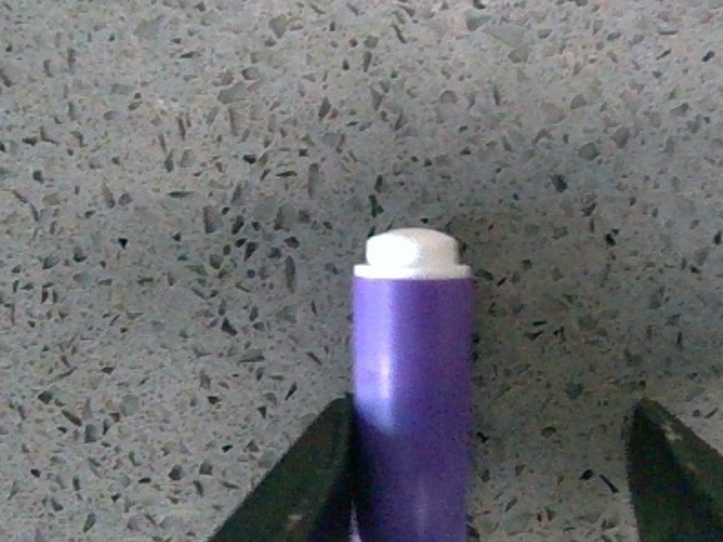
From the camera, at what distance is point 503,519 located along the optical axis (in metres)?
0.102

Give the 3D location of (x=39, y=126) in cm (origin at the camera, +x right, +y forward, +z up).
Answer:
(-4.6, 10.8, 2.1)

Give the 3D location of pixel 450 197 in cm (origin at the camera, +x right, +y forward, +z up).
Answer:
(1.3, 10.1, 1.0)

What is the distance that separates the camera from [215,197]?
4.14 inches

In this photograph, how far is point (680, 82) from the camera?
9.8 centimetres

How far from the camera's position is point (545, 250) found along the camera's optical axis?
0.100 m

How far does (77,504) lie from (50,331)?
2.6 cm

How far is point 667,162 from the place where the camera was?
3.87 inches

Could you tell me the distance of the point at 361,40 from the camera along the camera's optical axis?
102 millimetres

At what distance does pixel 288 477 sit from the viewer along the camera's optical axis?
84mm

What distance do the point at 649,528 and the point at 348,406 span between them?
0.043m

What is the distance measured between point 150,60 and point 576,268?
0.219ft

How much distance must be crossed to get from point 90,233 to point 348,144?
3.9cm

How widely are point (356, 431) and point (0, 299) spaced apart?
0.056 meters

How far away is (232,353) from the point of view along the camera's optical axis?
0.106 m

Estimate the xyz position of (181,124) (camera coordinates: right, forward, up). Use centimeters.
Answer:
(-2.5, 10.5, 2.1)

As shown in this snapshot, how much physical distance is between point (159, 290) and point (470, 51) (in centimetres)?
5.6

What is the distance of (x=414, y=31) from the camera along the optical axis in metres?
0.101
